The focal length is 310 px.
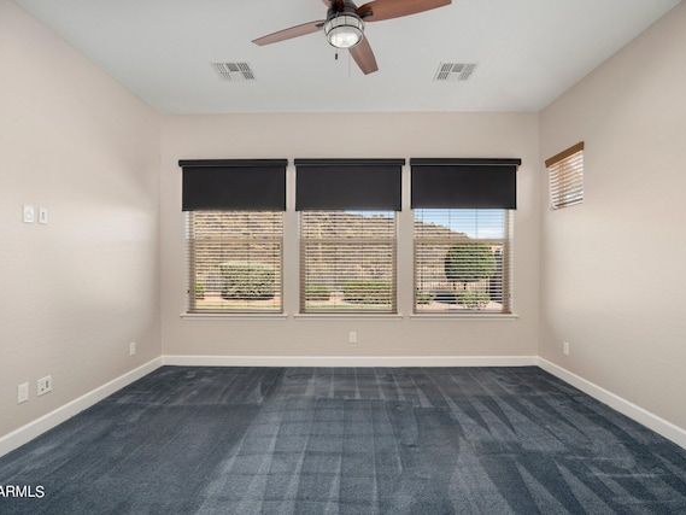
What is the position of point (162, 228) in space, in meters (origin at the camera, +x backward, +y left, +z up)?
(-3.82, 2.19, 0.35)

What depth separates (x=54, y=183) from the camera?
247cm

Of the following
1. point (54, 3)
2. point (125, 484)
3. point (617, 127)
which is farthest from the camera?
point (617, 127)

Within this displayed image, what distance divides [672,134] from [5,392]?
4954mm

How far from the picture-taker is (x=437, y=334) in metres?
3.76

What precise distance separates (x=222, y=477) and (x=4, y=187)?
237 cm

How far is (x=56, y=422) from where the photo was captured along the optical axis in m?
2.45

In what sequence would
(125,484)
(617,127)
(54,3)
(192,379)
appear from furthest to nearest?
(192,379) > (617,127) > (54,3) > (125,484)

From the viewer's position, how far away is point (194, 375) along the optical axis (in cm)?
348

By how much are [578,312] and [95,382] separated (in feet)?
15.2

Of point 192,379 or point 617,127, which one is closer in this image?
point 617,127

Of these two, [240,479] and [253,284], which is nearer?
[240,479]

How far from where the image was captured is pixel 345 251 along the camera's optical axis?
12.5ft

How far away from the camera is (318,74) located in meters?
3.00

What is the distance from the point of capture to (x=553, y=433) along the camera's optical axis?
7.63 ft

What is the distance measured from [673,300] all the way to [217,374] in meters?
4.08

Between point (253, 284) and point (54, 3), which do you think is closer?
point (54, 3)

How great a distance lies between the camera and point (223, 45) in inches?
103

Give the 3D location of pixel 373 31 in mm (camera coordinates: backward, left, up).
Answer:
(-2447, -235, 1755)

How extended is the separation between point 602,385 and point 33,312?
185 inches

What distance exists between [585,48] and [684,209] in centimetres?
153

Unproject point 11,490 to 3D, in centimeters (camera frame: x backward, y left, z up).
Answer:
(-176, 185, -130)

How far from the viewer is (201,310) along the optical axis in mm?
3861
